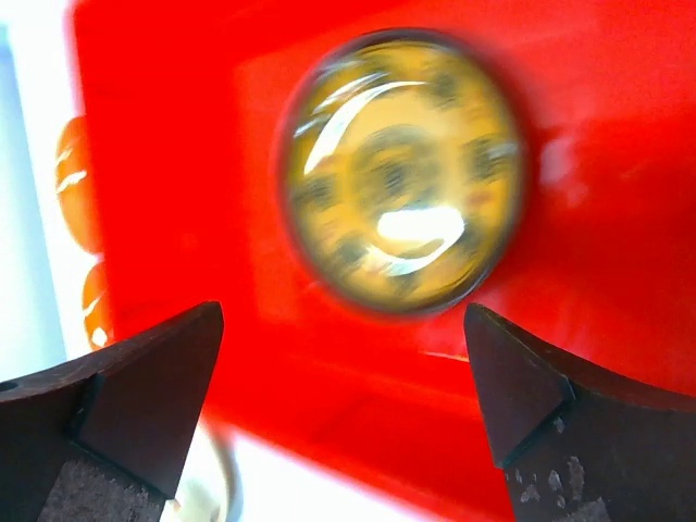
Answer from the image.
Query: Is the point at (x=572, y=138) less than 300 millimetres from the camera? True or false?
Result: True
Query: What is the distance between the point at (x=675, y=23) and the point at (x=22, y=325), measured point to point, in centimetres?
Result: 80.0 centimetres
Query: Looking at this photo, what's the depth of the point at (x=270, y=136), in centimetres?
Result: 31.2 centimetres
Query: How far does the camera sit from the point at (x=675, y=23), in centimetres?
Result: 16.9 centimetres
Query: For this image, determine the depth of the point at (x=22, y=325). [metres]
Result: 0.627 metres
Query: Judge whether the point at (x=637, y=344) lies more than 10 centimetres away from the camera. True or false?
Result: True
